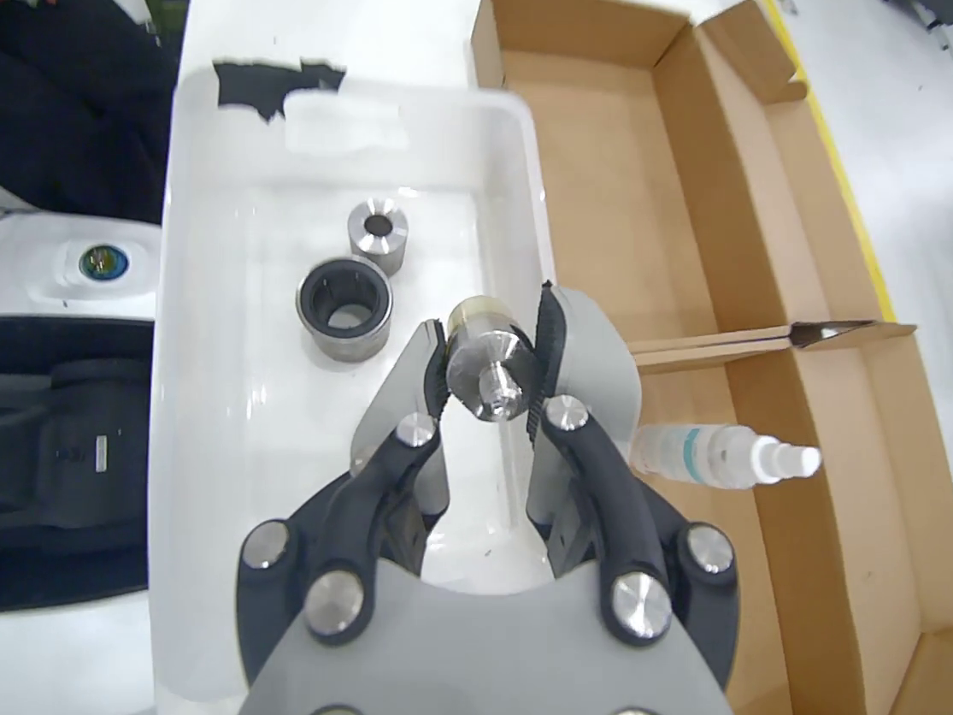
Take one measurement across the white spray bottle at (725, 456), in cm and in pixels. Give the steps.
Actual size ~ 3.9 cm
Edges: (724, 489), (727, 424)
Size in the image = sqrt((727 - 724)**2 + (489 - 424)**2) = 65 px
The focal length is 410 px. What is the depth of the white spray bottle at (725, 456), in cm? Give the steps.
Depth = focal length * actual size / size in the image = 410 * 3.9 / 65 = 24.6 cm
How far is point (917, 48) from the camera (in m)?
2.23
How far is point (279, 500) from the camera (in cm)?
25.4
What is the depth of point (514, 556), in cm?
28.4
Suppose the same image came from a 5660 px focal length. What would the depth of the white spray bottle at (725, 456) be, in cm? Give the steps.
Depth = focal length * actual size / size in the image = 5660 * 3.9 / 65 = 339.6 cm
